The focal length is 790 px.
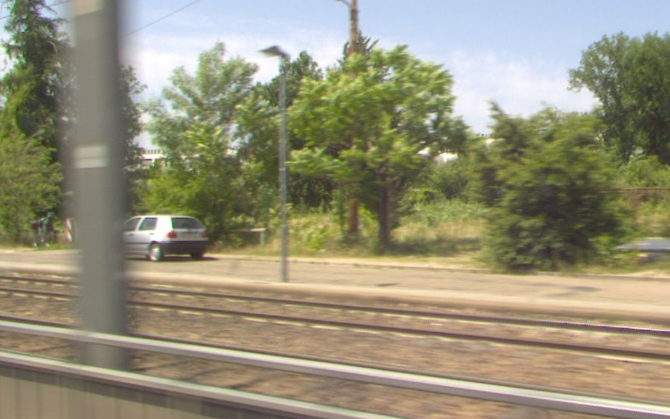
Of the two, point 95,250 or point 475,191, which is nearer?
point 95,250

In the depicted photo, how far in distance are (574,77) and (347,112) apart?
157 feet

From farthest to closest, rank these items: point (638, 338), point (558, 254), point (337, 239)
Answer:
point (337, 239) → point (558, 254) → point (638, 338)

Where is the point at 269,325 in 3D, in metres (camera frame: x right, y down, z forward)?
(-0.86, 1.53, 11.14)

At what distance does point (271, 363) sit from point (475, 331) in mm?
2500

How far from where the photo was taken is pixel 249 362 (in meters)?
8.72

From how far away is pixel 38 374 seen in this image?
7058 millimetres

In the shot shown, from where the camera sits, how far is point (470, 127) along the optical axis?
25539 millimetres

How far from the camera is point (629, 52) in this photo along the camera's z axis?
59.9 m

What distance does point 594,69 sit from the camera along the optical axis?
63.8m

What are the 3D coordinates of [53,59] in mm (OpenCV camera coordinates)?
(-18390, -9605, 57279)

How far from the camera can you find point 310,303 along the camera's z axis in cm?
1336

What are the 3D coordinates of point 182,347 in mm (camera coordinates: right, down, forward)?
(-1741, 1557, 9759)

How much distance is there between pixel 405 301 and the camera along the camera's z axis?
1259cm

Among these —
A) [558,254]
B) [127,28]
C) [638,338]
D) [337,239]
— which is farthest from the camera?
[337,239]

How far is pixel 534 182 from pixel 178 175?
48.7ft

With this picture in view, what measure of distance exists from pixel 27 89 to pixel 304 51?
2465 centimetres

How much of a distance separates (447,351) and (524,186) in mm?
10919

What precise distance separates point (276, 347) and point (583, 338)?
379 centimetres

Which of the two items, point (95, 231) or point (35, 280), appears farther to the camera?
point (35, 280)

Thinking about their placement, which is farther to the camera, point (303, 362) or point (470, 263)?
point (470, 263)

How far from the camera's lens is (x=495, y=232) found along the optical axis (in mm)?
19250

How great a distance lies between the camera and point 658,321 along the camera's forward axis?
32.0 ft
